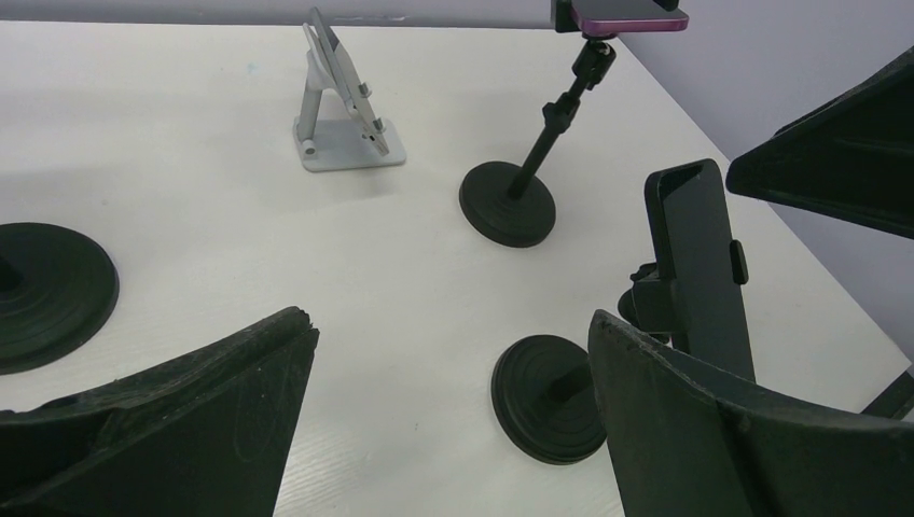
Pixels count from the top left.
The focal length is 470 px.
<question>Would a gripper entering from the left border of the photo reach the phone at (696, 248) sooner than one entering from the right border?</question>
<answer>no</answer>
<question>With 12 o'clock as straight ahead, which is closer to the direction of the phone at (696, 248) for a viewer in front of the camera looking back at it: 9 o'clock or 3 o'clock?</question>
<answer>9 o'clock</answer>
